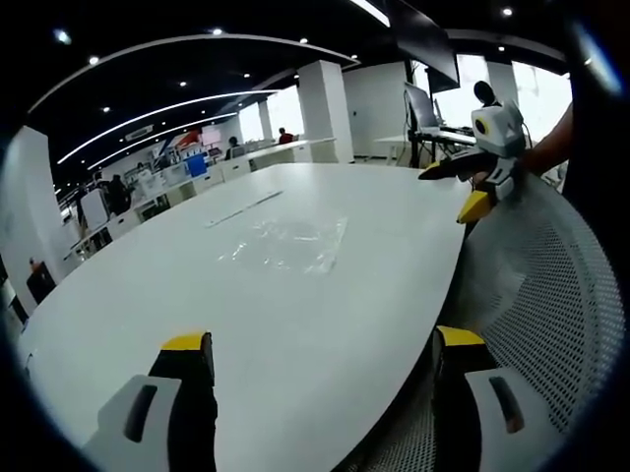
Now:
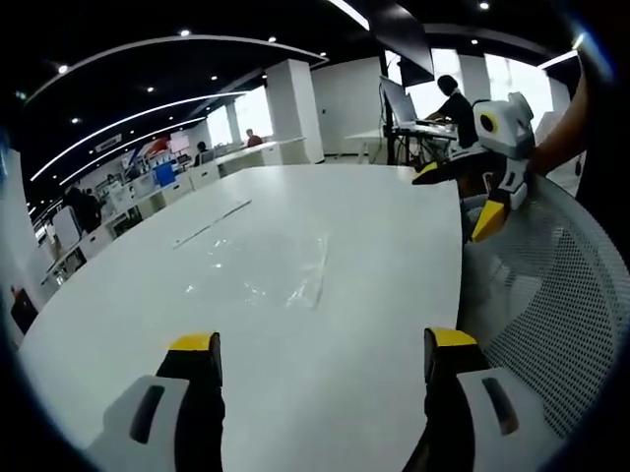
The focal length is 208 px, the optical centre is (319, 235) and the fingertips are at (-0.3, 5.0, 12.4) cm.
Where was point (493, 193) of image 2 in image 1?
[480, 185]
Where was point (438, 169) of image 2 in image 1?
[440, 167]
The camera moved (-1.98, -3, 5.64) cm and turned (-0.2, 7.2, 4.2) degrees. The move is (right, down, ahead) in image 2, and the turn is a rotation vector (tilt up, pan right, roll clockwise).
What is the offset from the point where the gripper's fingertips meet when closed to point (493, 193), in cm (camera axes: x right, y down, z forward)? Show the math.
Match in image 1: (480, 185)
Lens distortion: too large to triangulate
Estimated depth ~ 16.1 cm
Right of the camera ~ 18.6 cm
Down from the camera ~ -4.5 cm
From the fingertips = (right, down, depth) - fingertips = (18.6, -4.5, 16.1) - (-0.3, 5.0, 12.4) = (18.9, -9.5, 3.7) cm
If I closed now, would that point be between the fingertips? no
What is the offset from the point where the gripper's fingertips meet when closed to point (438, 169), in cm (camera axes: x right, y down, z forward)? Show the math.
Match in image 1: (440, 167)
Lens distortion: large, but it has little effect on this depth
With the camera's turn undone = (440, 167) rotated by (0.2, -7.2, -4.2) degrees = (402, 163)
Parallax in x = 402 - 438 = -36 px
Pixels from centre = 402 - 319 = 83 px
Depth = (focal length * move right - pixels from centre * move ahead) / parallax = (208 * (-1.98) - 83 * 5.64) / (-36) = (-411.84 - 468.12) / (-36) = -879.96 / (-36) = 24.4 cm
Right of the camera ~ 16.5 cm
Down from the camera ~ -9.2 cm
From the fingertips = (right, down, depth) - fingertips = (16.5, -9.2, 24.4) - (-0.3, 5.0, 12.4) = (16.8, -14.2, 12.0) cm
If I closed now, would that point be between the fingertips? no
